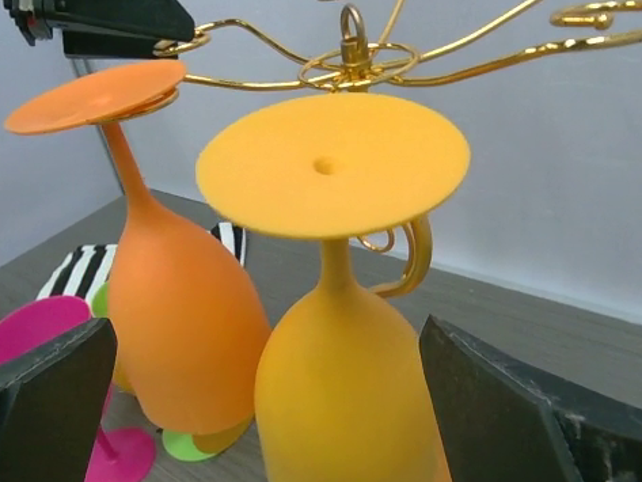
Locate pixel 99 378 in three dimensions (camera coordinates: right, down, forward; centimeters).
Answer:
(-5.8, 3.6, 13.3)

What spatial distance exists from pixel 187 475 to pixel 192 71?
558mm

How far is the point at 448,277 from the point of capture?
628 millimetres

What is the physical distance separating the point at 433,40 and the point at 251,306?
0.382m

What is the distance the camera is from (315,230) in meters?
0.132

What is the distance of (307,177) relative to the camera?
15.1cm

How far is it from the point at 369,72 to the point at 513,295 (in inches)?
15.66

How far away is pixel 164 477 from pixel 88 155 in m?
0.691

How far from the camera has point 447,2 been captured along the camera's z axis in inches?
20.30

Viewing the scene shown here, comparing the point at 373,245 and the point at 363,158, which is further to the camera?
the point at 373,245

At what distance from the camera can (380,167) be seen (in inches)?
5.96

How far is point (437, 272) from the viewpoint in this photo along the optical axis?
638mm

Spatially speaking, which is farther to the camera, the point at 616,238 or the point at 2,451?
the point at 616,238

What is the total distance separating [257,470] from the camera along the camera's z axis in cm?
44.1

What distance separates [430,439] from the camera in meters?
0.227

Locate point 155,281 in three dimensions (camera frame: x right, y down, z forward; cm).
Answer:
(-7.5, 1.8, 23.7)

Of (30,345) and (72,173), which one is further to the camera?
(72,173)

